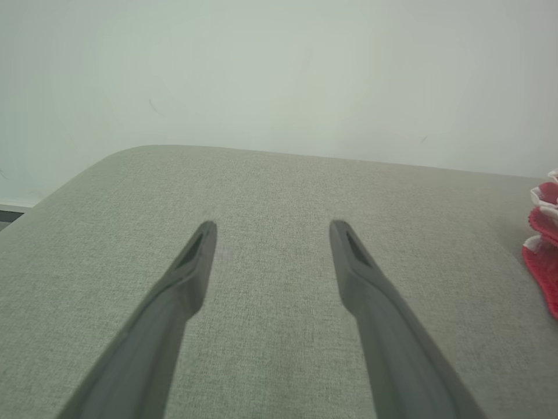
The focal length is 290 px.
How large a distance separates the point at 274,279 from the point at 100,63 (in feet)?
2.00

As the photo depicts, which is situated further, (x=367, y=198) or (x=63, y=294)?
(x=367, y=198)

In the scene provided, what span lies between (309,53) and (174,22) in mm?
263

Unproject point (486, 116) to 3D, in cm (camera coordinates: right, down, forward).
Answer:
(42.9, -19.2, 58.5)

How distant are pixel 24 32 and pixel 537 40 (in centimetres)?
99.7

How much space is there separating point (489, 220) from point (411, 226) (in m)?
0.10

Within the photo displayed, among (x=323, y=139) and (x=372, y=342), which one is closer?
(x=372, y=342)

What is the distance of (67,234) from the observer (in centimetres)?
26.5

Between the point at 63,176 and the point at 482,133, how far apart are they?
3.243ft

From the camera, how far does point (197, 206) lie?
304 mm

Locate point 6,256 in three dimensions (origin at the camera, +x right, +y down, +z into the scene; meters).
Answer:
(-0.254, 0.043, 0.242)

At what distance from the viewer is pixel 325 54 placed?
0.55 m

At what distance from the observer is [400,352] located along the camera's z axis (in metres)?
0.06

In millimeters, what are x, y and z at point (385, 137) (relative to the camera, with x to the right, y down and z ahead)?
(229, -156, 617)

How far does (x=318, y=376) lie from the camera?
0.571ft

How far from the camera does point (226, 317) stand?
0.20 m

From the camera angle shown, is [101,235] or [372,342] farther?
[101,235]

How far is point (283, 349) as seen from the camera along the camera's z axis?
18.6 centimetres

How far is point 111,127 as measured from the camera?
62.8 cm

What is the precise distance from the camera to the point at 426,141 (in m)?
0.62

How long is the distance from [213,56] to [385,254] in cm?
50.5

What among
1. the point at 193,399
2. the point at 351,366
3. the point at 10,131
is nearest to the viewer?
the point at 193,399

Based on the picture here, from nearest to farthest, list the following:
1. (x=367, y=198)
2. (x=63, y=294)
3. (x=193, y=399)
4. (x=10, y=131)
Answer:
1. (x=193, y=399)
2. (x=63, y=294)
3. (x=367, y=198)
4. (x=10, y=131)
